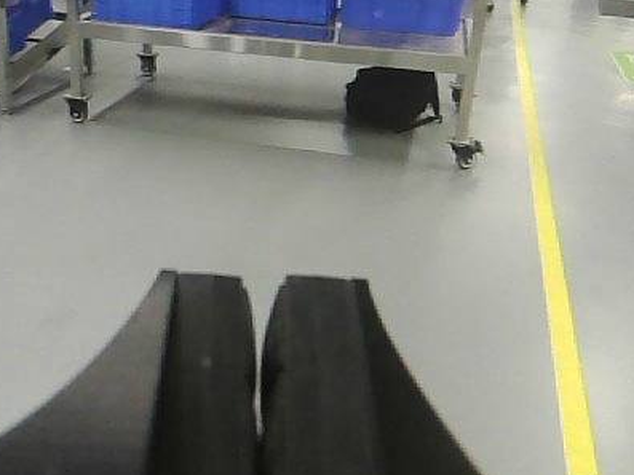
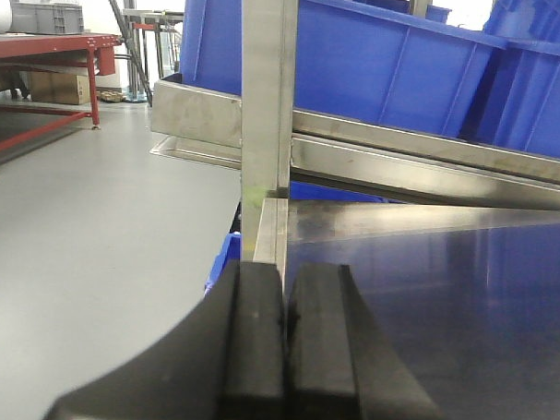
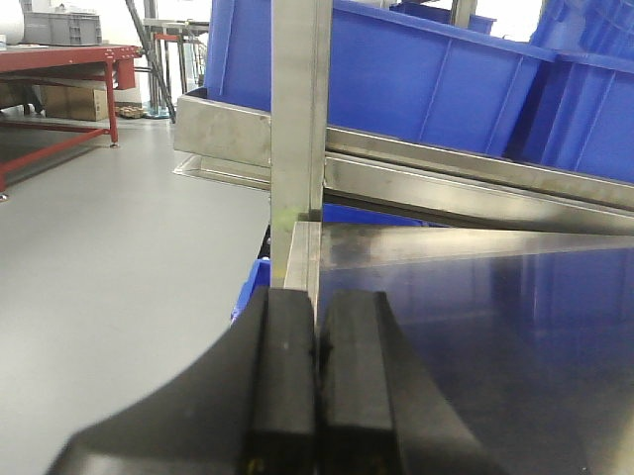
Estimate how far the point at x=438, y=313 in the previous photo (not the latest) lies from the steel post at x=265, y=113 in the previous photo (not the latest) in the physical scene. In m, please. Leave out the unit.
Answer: 0.3
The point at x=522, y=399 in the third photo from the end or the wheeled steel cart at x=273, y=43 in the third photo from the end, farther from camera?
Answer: wheeled steel cart at x=273, y=43 in the third photo from the end
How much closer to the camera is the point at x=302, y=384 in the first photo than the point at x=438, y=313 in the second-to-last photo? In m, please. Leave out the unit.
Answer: 0.3
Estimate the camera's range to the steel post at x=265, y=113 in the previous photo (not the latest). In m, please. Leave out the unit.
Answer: 0.5
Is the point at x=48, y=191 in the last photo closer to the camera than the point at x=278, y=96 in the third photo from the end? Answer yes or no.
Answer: Yes
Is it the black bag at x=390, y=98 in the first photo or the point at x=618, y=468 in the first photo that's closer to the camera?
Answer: point at x=618, y=468 in the first photo
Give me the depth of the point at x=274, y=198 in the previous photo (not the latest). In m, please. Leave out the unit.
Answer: 0.6
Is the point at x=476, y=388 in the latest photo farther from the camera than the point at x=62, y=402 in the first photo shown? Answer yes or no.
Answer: Yes
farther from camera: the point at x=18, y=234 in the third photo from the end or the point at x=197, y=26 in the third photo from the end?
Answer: point at x=197, y=26 in the third photo from the end
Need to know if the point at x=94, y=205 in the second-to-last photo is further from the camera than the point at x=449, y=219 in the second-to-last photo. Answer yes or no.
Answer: Yes
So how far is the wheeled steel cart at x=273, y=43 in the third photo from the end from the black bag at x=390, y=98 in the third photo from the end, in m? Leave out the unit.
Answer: 0.6
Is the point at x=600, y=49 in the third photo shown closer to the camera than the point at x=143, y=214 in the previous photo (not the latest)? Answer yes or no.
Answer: Yes
